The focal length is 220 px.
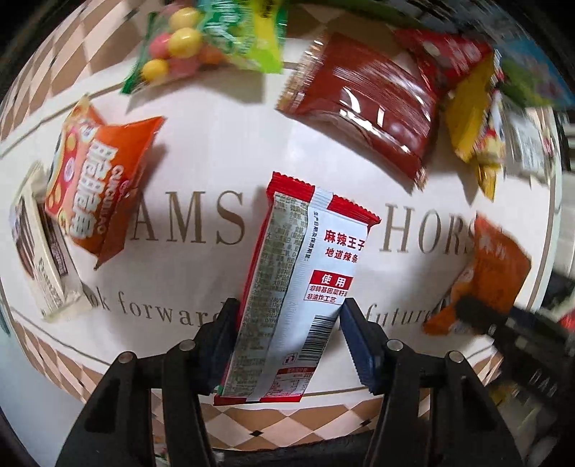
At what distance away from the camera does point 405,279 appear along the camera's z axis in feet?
0.405

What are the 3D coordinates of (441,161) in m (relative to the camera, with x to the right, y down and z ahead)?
(0.093, -0.050, 0.105)

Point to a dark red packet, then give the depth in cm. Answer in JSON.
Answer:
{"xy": [366, 100], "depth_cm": 8.4}

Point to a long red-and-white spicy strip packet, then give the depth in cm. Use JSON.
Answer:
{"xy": [298, 283], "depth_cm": 9.2}

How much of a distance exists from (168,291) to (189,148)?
83 millimetres

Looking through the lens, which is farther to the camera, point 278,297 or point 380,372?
point 278,297

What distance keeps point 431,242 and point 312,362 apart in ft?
0.331

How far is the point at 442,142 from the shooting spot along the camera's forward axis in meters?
0.101

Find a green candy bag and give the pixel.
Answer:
(212, 39)

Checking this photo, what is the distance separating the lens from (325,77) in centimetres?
8.1

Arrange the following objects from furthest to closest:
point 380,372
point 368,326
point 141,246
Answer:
point 141,246, point 368,326, point 380,372

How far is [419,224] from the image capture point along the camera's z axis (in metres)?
0.115

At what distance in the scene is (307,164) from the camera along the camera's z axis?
10.3 cm

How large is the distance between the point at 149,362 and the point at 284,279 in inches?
2.57

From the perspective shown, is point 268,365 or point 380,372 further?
point 268,365

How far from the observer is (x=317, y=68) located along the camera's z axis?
0.264ft

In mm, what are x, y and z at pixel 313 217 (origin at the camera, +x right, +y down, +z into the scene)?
(10, -10, 86)

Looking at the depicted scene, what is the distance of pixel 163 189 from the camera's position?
0.101 meters

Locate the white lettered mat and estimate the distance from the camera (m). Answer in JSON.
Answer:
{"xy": [222, 143], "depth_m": 0.098}

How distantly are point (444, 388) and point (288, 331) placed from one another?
0.072 meters

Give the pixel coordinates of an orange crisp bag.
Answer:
(97, 183)

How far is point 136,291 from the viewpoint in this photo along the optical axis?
11.5 centimetres

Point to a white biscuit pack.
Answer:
(39, 251)
